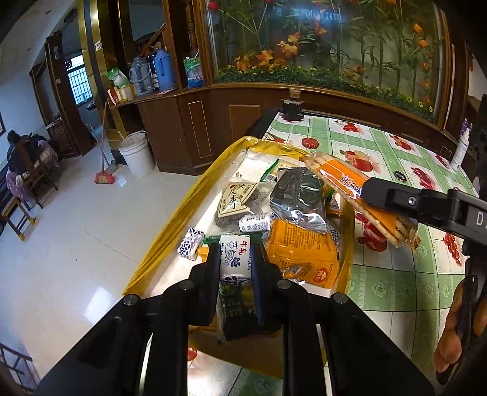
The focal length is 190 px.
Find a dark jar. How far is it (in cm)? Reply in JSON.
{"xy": [291, 106], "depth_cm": 47.2}
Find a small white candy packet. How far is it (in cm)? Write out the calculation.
Position in the image: (234, 255)
Endpoints: (235, 234), (235, 284)
Size in pixels = 284 - 234 = 50 px
Real size: about 3.2 cm
Distance from the camera = focal length * real size / size in pixels = 190 * 3.2 / 50 = 12.2 cm
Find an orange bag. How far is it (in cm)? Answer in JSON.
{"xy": [299, 250], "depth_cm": 15.9}
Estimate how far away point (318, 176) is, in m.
0.138
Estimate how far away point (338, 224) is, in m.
0.221
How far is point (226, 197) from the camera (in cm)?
21.8
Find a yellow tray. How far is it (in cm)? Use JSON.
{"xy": [170, 231], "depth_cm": 18.6}
